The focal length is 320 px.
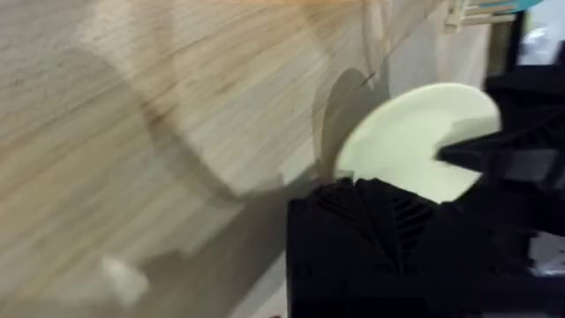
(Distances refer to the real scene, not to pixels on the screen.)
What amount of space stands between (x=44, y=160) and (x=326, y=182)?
159mm

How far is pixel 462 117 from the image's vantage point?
20.3 centimetres

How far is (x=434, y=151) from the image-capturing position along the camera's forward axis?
21.9cm

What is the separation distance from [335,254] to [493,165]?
5.75 inches

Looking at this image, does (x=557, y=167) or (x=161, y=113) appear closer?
(x=161, y=113)

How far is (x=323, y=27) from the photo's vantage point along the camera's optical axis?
17.7 centimetres

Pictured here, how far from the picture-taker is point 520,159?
20.3 centimetres

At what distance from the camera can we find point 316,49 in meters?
0.175

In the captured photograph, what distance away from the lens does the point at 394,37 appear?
0.885 ft

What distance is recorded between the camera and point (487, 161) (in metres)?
0.208

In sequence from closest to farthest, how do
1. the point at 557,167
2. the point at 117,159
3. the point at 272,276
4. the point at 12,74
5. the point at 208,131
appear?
the point at 12,74 → the point at 117,159 → the point at 208,131 → the point at 272,276 → the point at 557,167

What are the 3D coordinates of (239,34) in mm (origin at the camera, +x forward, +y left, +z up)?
(128, 16, 51)

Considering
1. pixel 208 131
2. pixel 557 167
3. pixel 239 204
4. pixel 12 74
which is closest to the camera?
pixel 12 74

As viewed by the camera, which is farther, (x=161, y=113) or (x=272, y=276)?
(x=272, y=276)

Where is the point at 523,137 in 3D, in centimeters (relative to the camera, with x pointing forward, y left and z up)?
(20.3, -15.4, 1.6)

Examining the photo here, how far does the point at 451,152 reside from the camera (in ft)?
0.705

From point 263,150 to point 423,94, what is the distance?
97 millimetres

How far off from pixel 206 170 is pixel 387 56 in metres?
0.201

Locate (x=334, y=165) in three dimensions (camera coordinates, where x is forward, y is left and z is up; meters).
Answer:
(0.217, -0.037, -0.002)

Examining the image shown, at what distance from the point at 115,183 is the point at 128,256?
0.087ft

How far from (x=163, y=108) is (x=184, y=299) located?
3.06 inches

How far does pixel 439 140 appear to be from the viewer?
0.703 ft
